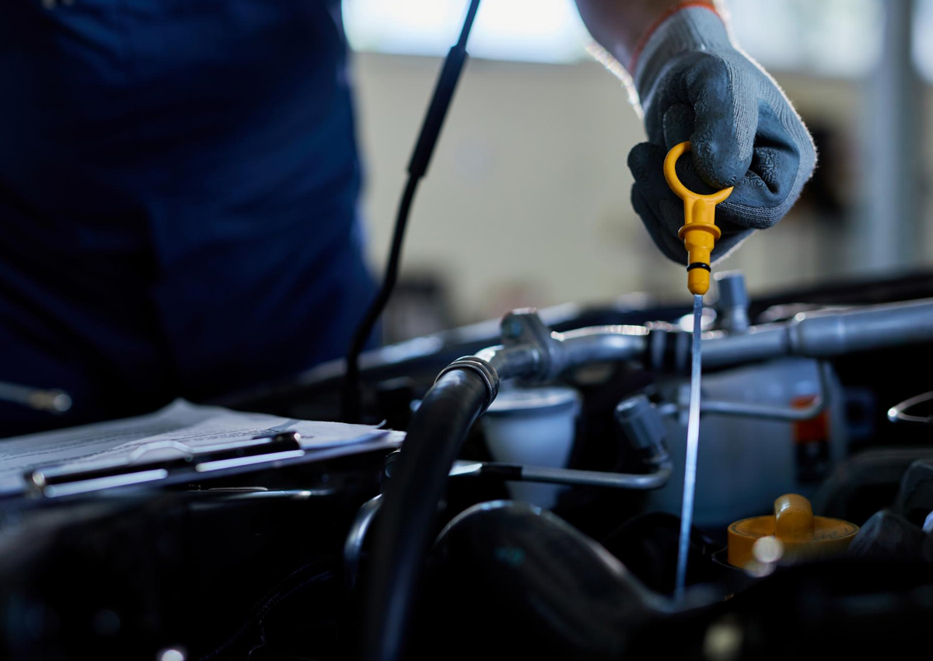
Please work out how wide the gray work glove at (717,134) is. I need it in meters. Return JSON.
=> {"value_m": 0.109}
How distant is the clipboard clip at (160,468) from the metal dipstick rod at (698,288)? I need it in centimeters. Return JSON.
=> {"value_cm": 30.8}
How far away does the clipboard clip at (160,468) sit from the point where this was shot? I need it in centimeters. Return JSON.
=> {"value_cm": 50.0}
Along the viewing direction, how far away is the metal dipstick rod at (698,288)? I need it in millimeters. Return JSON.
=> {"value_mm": 607}
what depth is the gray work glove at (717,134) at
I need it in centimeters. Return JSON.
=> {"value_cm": 62.8}
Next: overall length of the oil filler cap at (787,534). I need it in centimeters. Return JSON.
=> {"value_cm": 6.8}
